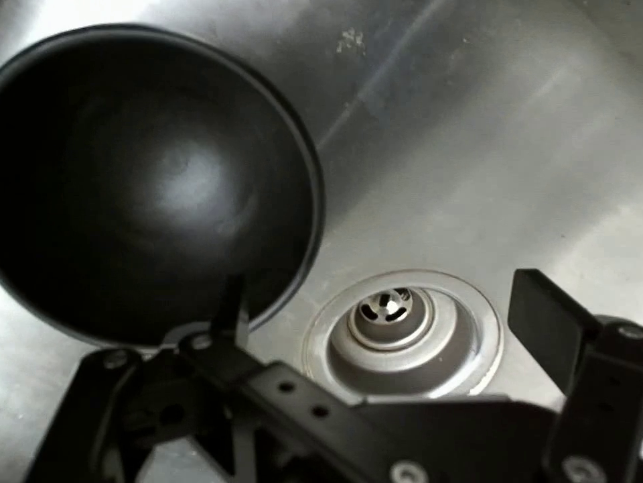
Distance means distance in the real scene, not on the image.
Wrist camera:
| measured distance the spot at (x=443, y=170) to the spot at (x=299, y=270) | 96 millimeters |
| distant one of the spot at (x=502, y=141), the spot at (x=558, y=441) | the spot at (x=502, y=141) |
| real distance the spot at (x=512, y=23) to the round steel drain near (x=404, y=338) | 197 millimeters |
